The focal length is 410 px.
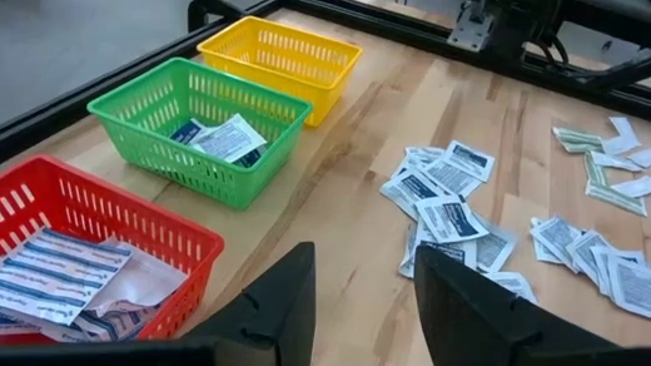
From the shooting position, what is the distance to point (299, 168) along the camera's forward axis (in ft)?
1.266

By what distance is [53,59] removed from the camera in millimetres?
2139

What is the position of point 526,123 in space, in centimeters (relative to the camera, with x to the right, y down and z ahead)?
(25.5, -7.5, 50.8)

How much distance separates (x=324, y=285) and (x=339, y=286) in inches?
0.43

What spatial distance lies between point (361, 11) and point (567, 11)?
0.463 metres

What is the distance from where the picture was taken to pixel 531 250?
1.131ft

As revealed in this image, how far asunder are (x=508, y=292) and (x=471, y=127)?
43.9 centimetres

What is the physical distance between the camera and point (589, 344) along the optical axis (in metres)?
0.058

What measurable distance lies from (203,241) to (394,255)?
0.152 metres

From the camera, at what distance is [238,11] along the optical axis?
57.0 centimetres

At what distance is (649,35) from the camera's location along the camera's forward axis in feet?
2.500

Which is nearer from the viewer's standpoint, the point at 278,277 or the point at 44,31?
the point at 278,277

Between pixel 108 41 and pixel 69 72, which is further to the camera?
pixel 108 41

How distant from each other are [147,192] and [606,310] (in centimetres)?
38.0

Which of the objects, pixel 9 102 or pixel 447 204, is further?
pixel 9 102

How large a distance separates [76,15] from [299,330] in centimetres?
311.5

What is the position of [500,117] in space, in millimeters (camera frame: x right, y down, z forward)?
(222, -83, 511)

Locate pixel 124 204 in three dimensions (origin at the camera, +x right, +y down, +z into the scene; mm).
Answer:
(-129, 14, 261)

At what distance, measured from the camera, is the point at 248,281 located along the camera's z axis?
0.945 feet

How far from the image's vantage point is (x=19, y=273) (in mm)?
230

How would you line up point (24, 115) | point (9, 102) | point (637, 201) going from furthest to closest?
point (9, 102) > point (637, 201) > point (24, 115)

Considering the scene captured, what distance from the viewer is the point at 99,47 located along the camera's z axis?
2302mm

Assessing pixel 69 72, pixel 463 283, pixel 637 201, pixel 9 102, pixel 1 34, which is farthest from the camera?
pixel 1 34
